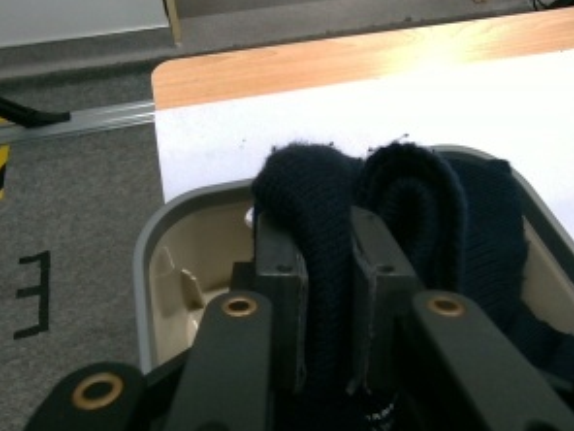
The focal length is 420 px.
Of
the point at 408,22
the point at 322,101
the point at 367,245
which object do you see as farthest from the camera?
the point at 408,22

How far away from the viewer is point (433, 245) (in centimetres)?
11.4

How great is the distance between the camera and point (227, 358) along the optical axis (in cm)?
6.0

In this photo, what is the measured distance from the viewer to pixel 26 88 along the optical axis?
124.7cm

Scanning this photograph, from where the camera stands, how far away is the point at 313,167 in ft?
0.333

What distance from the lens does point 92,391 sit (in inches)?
2.33

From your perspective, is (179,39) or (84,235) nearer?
(84,235)

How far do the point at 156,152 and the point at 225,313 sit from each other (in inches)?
44.36

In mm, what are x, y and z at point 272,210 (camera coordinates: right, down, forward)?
(-4, -1, 100)

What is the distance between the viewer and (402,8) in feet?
5.132

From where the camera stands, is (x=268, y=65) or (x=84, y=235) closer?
(x=268, y=65)

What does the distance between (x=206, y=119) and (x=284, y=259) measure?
0.290m

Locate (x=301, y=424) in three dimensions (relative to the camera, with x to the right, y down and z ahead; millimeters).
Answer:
(3, 44, 89)

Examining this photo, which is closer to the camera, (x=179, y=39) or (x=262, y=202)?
(x=262, y=202)

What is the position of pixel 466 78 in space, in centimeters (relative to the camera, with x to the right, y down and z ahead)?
(16.9, -12.9, 40.1)

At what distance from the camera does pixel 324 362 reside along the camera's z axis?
8.8 cm

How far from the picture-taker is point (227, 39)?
1.414 m

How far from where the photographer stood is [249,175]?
322mm

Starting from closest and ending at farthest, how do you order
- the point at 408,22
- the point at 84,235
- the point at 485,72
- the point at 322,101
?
1. the point at 322,101
2. the point at 485,72
3. the point at 84,235
4. the point at 408,22

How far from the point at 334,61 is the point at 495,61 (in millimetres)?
157

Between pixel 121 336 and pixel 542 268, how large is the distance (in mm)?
826

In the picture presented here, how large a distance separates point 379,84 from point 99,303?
0.763m

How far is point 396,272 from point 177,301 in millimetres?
159
